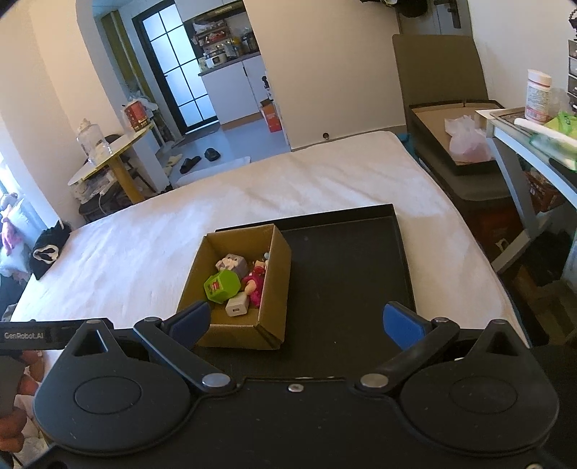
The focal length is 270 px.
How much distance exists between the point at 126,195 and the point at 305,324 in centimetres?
164.7

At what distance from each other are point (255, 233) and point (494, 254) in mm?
763

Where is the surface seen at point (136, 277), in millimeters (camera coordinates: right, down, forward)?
(-452, 112, 652)

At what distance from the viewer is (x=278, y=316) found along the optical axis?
1.337ft

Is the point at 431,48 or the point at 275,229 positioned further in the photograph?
the point at 431,48

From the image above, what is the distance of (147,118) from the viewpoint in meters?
1.131

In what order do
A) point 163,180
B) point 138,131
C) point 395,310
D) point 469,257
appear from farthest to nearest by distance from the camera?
point 163,180, point 138,131, point 469,257, point 395,310

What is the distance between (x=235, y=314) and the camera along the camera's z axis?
1.509ft

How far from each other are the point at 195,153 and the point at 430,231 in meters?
2.672

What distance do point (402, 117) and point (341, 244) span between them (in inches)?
64.91

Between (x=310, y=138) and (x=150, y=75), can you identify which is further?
(x=150, y=75)

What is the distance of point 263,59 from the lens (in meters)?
1.440

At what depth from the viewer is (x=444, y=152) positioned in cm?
65.2

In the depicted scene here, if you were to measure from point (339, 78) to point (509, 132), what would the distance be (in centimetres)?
153.9

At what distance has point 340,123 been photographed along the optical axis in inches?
70.13

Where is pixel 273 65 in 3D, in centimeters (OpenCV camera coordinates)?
(-15.7, -111.6, 147.3)

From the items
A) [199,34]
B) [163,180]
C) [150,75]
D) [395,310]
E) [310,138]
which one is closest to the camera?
[395,310]

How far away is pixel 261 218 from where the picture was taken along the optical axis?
0.694 m

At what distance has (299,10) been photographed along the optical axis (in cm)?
122.0

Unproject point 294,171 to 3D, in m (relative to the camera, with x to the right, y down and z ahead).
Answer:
(-0.008, -0.209, 0.823)

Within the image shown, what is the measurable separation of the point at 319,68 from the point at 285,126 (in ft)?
1.565

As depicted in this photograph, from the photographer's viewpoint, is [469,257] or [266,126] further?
[266,126]

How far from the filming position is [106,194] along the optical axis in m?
1.453
